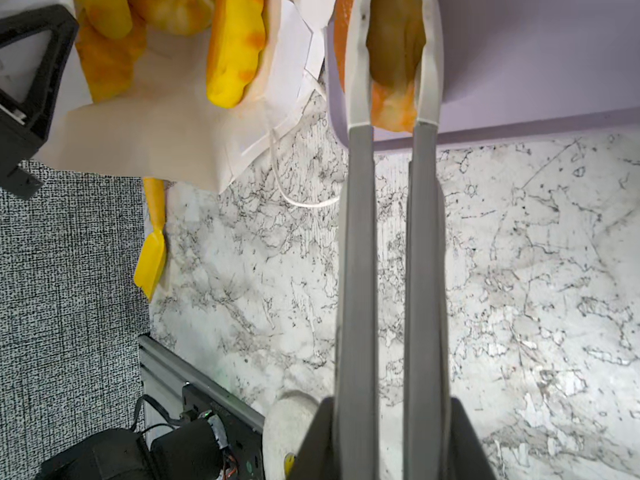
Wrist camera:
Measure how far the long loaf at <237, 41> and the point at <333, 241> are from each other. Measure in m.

0.172

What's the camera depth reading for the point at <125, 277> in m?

0.727

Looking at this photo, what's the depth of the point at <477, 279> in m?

0.204

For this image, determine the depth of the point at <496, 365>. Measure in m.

0.202

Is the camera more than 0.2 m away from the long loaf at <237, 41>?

Yes

